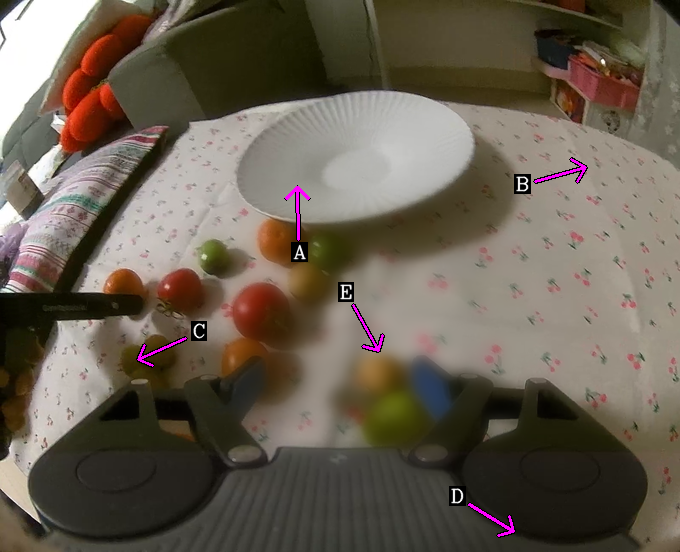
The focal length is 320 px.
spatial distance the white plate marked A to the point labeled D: 279 millimeters
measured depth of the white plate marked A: 272 millimeters
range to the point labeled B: 237 millimeters
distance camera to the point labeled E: 191 millimeters
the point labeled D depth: 32 millimeters
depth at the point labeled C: 208 millimeters
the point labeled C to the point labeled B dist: 453 millimeters
